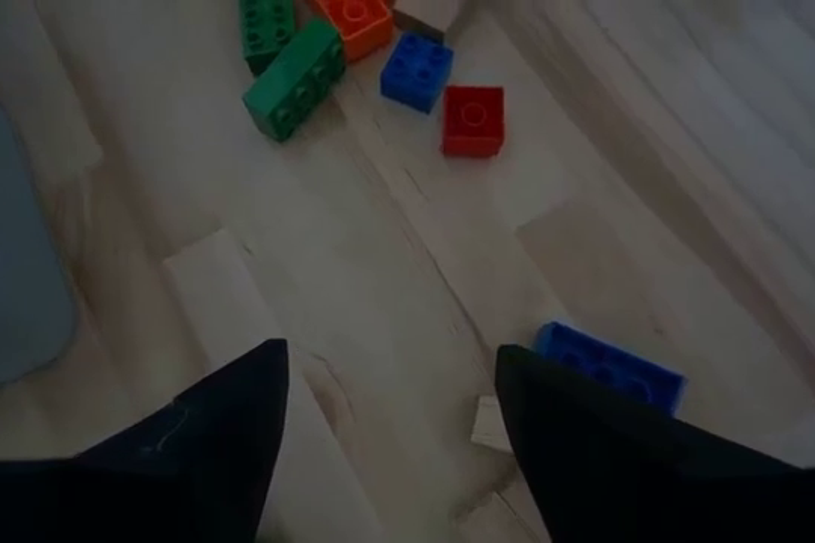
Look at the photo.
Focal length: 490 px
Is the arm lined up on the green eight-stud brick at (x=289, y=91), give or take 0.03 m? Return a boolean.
false
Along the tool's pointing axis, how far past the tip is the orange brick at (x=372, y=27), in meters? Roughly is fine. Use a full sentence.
The fingertips would draw level with the orange brick at (x=372, y=27) after a forward move of 0.22 m.
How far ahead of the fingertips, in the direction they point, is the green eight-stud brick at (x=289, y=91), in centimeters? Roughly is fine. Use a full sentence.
The fingertips would draw level with the green eight-stud brick at (x=289, y=91) after a forward move of 19 cm.
